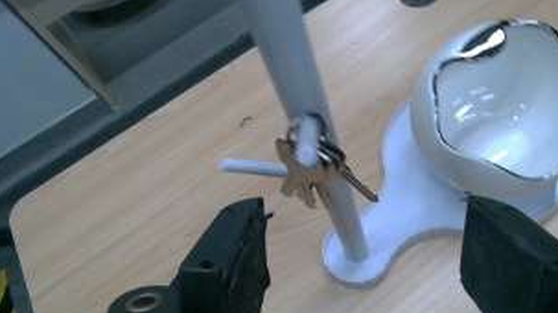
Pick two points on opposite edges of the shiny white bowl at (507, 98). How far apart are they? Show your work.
Real span ≈ 13.7 cm
Edges: (463, 189), (549, 26)
Span in pixels = √((549 - 463)² + (189 - 26)²) = 184 px
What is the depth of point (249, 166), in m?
0.21
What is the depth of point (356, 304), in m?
0.33
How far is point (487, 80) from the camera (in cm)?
33.6
